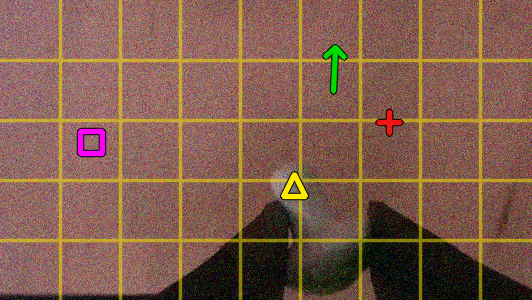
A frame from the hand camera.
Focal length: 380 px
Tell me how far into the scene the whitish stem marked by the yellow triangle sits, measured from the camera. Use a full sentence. In this image, the depth of the whitish stem marked by the yellow triangle is roughly 9.9 centimeters.
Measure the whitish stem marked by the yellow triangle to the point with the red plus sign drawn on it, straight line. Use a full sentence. The 3D distance between the whitish stem marked by the yellow triangle and the point with the red plus sign drawn on it comes to 7.3 centimeters.
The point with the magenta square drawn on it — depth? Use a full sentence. The camera sees the point with the magenta square drawn on it at a depth of 15.5 centimeters.
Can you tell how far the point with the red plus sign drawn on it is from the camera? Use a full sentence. The point with the red plus sign drawn on it has a depth from the camera of 15.3 centimeters.
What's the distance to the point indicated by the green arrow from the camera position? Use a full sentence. From the viewpoint of this photo, the point indicated by the green arrow is 15.3 centimeters away.
